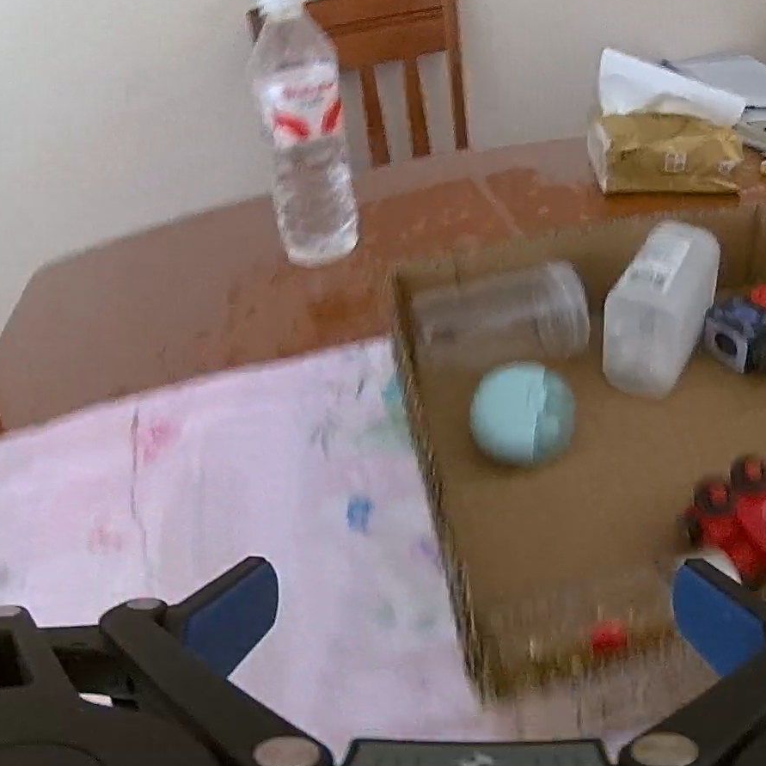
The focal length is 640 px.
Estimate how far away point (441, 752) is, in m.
0.060
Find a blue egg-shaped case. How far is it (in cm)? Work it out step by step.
Location: (523, 414)
Edge pixels: (469, 414), (573, 414)
Apparent size = 573 - 469 = 104 px
True size ≈ 5.0 cm
Depth = focal length * true size / apparent size = 640 * 5.0 / 104 = 30.8 cm
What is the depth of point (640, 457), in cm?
30.4
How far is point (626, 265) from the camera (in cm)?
37.0
